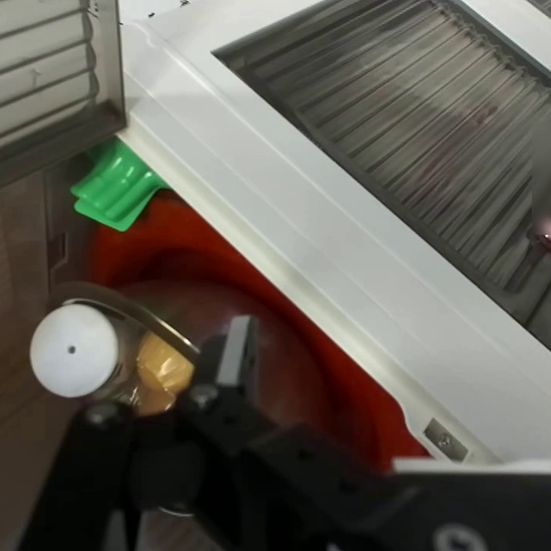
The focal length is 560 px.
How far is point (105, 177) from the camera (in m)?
0.270
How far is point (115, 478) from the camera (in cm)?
9.1
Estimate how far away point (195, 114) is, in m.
0.253
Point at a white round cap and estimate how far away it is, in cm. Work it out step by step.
Position in the image: (76, 339)
Opposite edges: (41, 383), (106, 318)
Size in the image = sqrt((106 - 41)**2 + (383 - 318)**2) = 92 px
Physical size ~ 4.5 cm
Depth = focal length * physical size / size in the image = 560 * 4.5 / 92 = 27.4 cm
